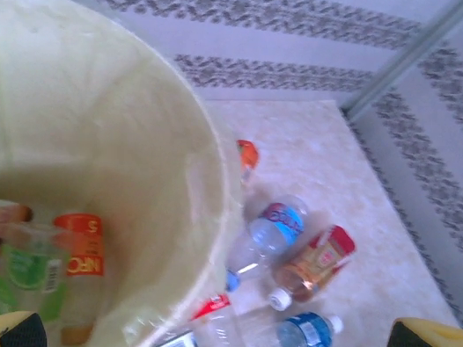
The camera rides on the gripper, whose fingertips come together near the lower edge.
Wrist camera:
> How much more must the gripper move forward for its fingers to be level with the orange-labelled bottle located at (80,256)?
Close to 258 mm.
> How far sideways must you move the gripper to be aligned with the orange-labelled bottle located at (80,256)?
154 mm left, roughly.
